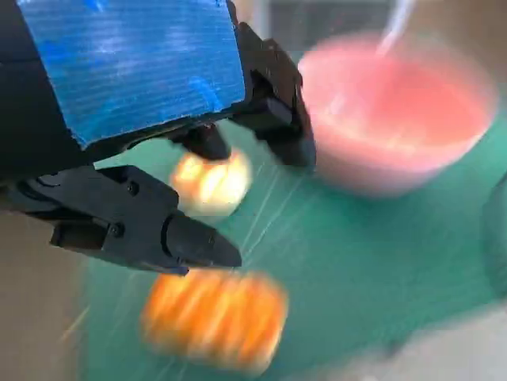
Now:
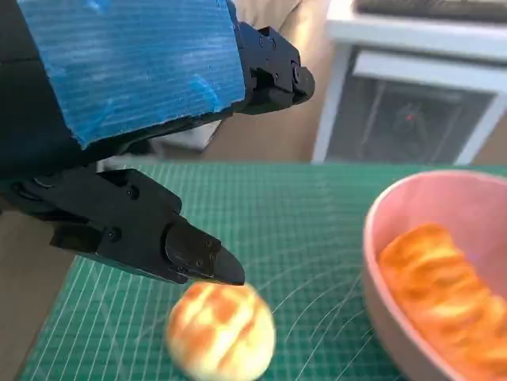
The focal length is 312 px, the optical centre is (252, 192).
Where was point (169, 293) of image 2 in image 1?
[165, 176]
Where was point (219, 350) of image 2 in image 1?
[212, 185]
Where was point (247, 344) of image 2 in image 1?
[229, 179]
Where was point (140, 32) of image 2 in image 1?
on the gripper
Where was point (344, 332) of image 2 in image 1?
[290, 173]
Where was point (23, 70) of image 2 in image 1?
on the gripper
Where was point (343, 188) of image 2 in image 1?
hidden
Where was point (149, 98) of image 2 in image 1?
on the gripper
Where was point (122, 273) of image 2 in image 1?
hidden
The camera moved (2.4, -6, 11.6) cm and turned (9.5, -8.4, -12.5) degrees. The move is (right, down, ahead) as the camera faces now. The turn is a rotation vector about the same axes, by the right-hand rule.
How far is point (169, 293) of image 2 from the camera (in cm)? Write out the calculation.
Same point in image 1: (165, 176)
Lens distortion: small
Without the rotation = (165, 176) rotated by (-9.5, 8.4, 12.5) degrees = (212, 214)
Shift in y = 214 - 293 = -79 px
Pixels from centre = 214 - 192 = 22 px
Depth = (focal length * move down - pixels from centre * move ahead) / shift = (312 * (-6) - 22 * 11.6) / (-79) = (-1872 - 255.2) / (-79) = -2127.2 / (-79) = 26.9 cm
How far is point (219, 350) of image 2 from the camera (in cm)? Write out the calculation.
Same point in image 1: (212, 185)
Lens distortion: small
Without the rotation = (212, 185) rotated by (-9.5, 8.4, 12.5) degrees = (254, 233)
Shift in y = 233 - 350 = -117 px
Pixels from centre = 233 - 192 = 41 px
Depth = (focal length * move down - pixels from centre * move ahead) / shift = (312 * (-6) - 41 * 11.6) / (-117) = (-1872 - 475.6) / (-117) = -2347.6 / (-117) = 20.1 cm
